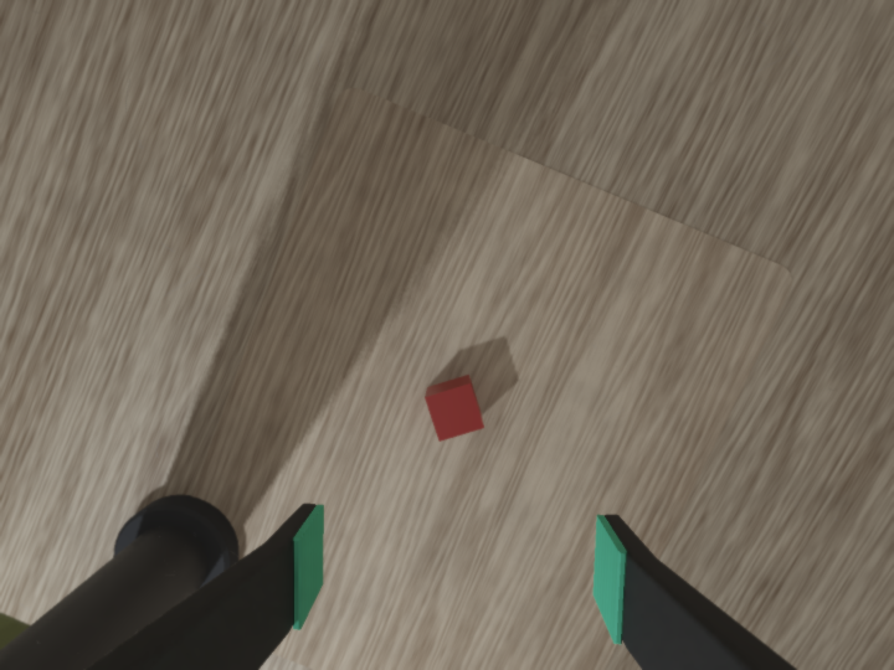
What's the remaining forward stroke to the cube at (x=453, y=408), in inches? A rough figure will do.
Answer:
9 in
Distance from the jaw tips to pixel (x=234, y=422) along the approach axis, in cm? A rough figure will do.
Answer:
25 cm
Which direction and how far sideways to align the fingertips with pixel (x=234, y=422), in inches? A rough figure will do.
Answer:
Left 7 in
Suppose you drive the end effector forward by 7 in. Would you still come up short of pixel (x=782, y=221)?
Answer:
Yes
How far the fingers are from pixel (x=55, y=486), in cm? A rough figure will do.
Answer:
42 cm
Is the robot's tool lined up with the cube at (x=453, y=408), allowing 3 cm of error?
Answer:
Yes
